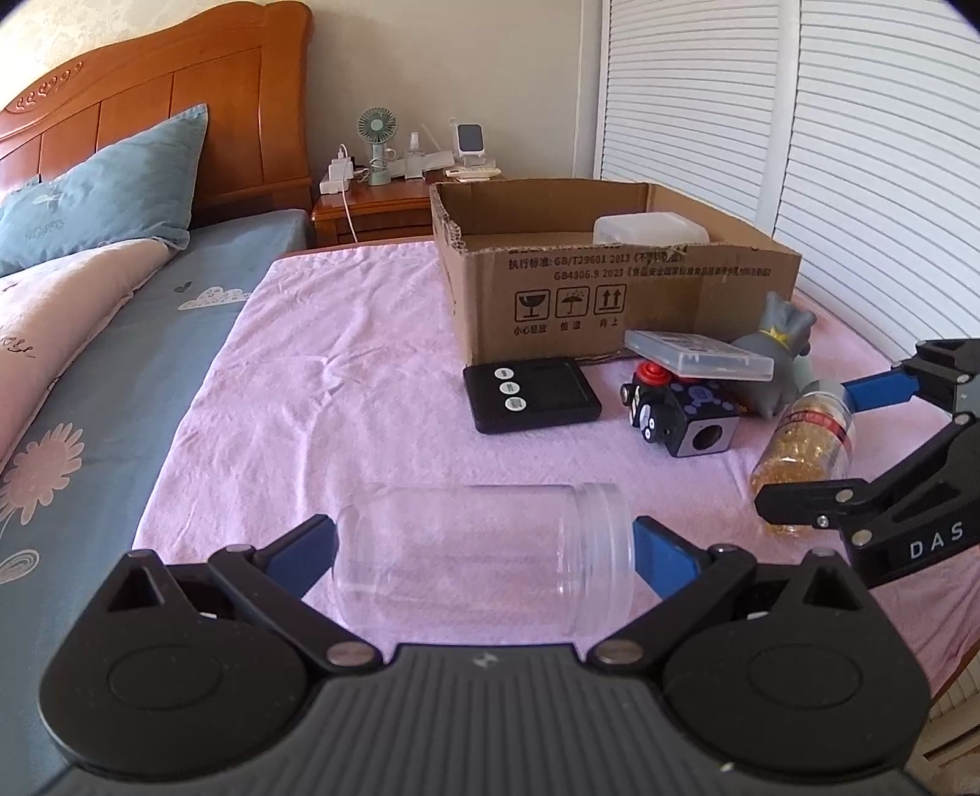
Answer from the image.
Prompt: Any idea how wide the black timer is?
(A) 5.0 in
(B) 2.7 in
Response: B

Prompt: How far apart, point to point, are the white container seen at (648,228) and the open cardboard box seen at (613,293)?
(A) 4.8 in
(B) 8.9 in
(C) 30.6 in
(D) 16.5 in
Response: A

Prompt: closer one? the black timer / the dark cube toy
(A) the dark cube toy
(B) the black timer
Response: A

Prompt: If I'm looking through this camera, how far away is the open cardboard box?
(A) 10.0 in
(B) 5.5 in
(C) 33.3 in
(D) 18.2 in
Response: A

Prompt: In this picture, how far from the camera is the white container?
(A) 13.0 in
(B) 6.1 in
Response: A

